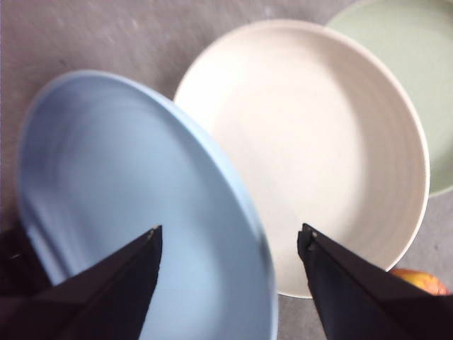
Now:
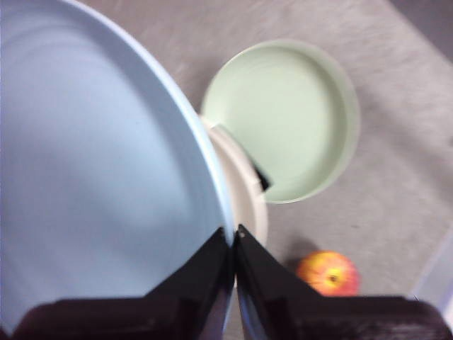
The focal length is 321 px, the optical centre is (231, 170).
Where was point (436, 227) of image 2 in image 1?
out of view
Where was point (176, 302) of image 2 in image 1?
on the gripper
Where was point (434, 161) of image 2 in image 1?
out of view
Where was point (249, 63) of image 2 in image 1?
[380, 13]
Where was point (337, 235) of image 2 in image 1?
[415, 253]
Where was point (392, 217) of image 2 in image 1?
out of view
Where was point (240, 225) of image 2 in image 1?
on the gripper
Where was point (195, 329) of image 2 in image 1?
on the gripper
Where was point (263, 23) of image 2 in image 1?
out of view
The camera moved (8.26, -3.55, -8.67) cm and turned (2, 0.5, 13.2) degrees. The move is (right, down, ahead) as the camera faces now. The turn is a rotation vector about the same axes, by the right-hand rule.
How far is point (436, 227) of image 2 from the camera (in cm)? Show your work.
Match in image 1: out of view, so can't triangulate
Depth ≈ 54.0 cm
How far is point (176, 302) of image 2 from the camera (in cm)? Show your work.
Match in image 1: it moves with the camera, so can't triangulate
Depth ≈ 5.6 cm
